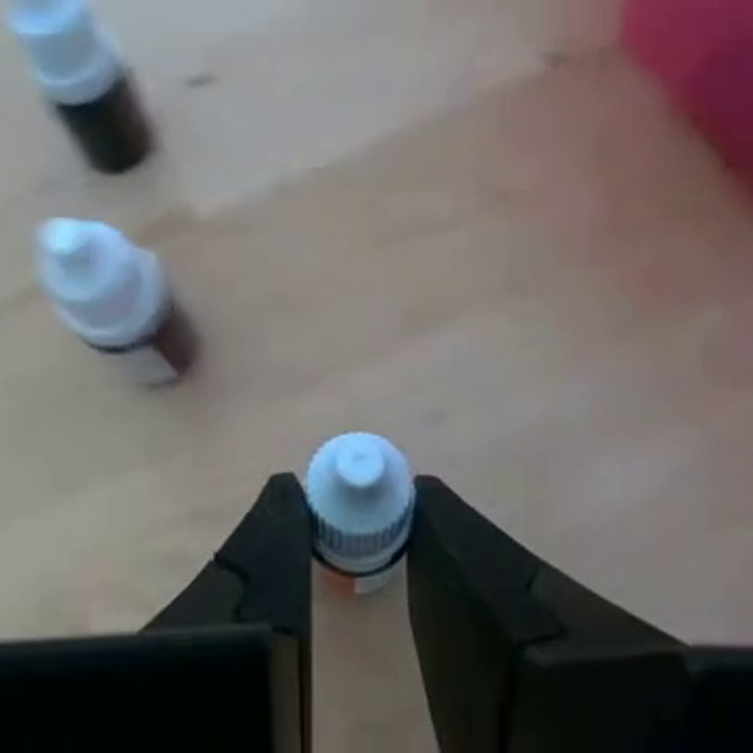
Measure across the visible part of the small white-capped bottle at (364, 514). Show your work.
True size ≈ 1.3 cm
Edges: (312, 514), (411, 514)
Apparent size = 411 − 312 = 99 px
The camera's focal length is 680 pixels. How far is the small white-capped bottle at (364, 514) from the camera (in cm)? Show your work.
Distance = focal length × true size ÷ apparent size = 680 × 1.3 ÷ 99 = 8.9 cm
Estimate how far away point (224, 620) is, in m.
0.06
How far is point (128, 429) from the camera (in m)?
0.14
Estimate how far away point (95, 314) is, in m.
0.11
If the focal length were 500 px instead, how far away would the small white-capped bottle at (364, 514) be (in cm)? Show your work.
Distance = focal length × true size ÷ apparent size = 500 × 1.3 ÷ 99 = 6.6 cm
